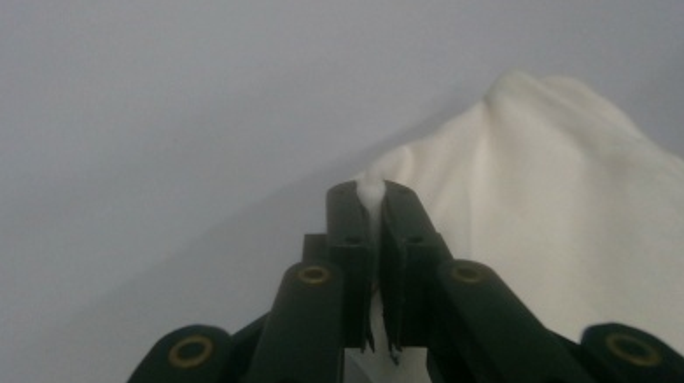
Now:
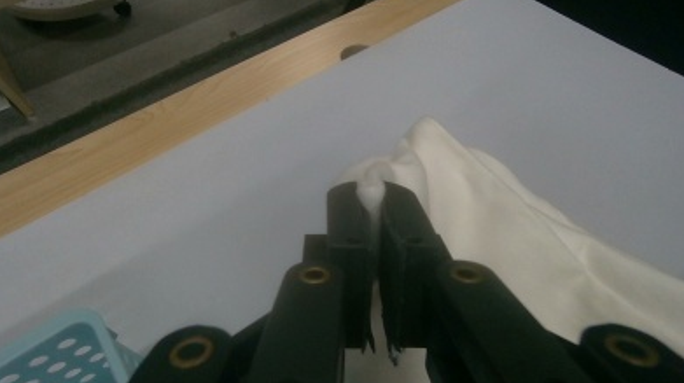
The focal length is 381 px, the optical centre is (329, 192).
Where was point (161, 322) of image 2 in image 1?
out of view
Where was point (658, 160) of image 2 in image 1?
out of view
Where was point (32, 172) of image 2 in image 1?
out of view
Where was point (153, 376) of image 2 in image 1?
on the gripper
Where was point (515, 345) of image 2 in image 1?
on the gripper
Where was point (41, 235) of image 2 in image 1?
out of view
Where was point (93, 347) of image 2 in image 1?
out of view
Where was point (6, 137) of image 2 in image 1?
out of view
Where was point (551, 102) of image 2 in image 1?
out of view
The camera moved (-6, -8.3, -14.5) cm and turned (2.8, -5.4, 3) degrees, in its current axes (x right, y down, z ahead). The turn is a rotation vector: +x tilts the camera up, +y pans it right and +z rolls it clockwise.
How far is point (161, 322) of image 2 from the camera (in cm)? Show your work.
In image 1: out of view, so can't triangulate
Estimated depth ≈ 28.3 cm
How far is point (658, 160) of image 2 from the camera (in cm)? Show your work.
In image 1: out of view, so can't triangulate
Estimated depth ≈ 36.5 cm
